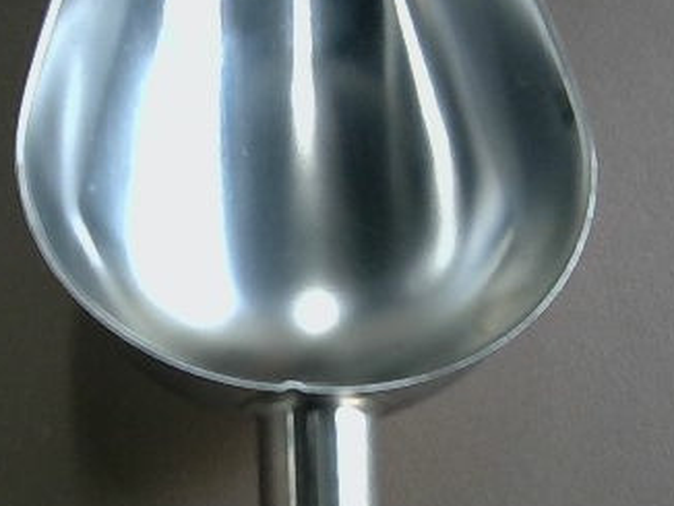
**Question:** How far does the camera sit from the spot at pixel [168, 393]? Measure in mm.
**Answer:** 189 mm.

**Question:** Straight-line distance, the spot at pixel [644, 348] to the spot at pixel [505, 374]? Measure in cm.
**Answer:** 2.8 cm.

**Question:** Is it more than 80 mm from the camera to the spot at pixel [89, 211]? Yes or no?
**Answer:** Yes.

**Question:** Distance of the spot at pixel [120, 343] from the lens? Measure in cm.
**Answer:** 13.5 cm.

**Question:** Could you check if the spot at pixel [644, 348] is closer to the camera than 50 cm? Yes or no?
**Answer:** Yes.

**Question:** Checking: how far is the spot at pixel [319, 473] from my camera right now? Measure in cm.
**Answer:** 11.2 cm.

